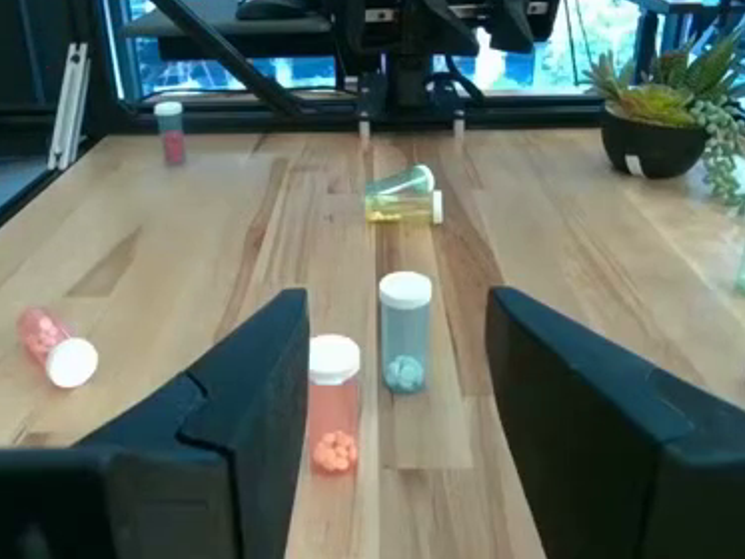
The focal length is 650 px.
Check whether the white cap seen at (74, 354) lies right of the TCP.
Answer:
No
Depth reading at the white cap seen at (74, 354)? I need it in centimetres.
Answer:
35.6cm
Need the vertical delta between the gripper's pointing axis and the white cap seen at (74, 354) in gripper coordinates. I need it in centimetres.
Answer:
Down: 14.8cm
